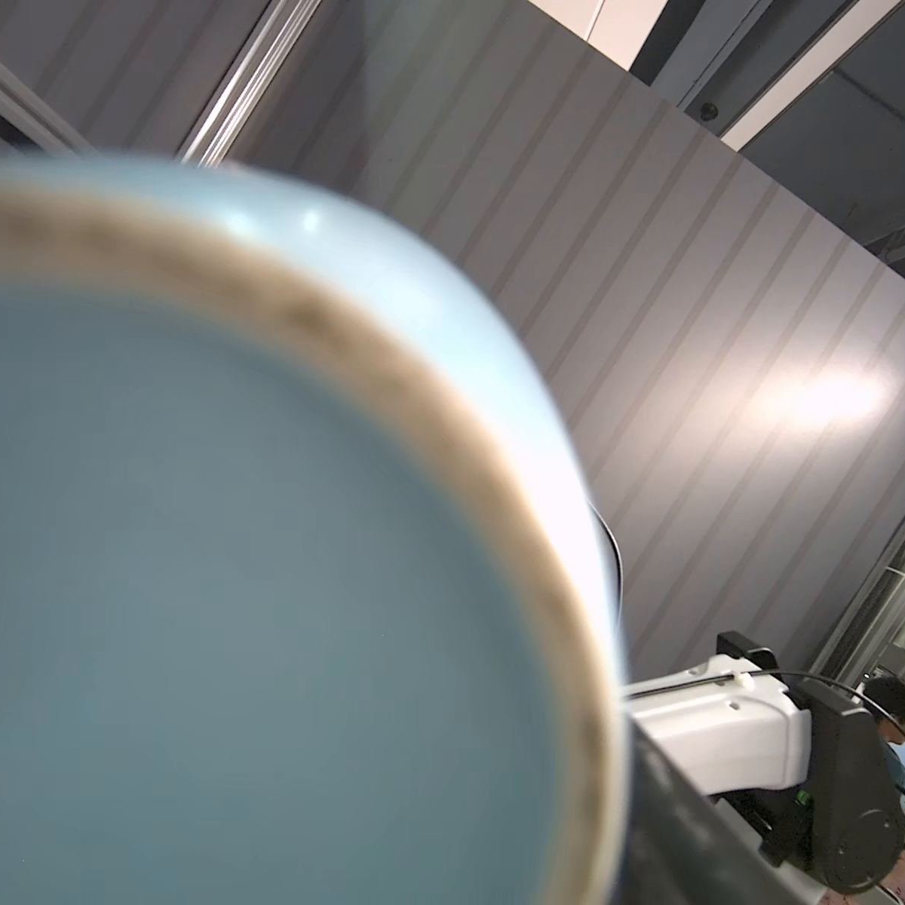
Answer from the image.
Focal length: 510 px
Along the hand's up/down axis, how far is the mug at pixel <149, 721> from the gripper's pointing line?
1) 38 mm down 2) 38 mm up
2)
Should the end effector go left or right so it's aligned with the mug at pixel <149, 721>?
1) left 2) right
1)
